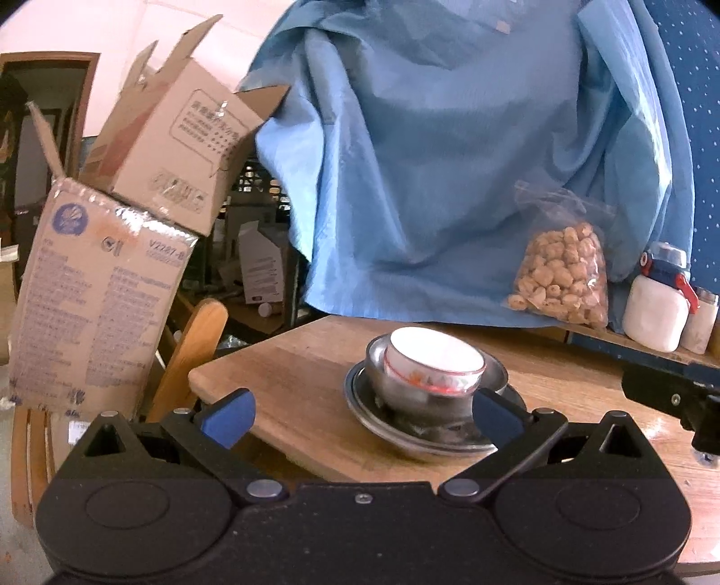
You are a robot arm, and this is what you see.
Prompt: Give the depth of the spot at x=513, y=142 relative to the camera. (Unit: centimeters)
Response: Roughly 43.4 cm from the viewpoint.

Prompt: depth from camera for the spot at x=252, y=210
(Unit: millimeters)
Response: About 730 mm.

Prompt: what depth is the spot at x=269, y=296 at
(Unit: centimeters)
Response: 59.4 cm or so.

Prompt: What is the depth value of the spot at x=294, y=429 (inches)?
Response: Roughly 10.2 in.

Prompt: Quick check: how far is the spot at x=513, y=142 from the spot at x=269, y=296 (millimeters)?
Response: I'd say 488 mm.

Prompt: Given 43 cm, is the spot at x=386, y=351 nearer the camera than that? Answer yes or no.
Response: yes

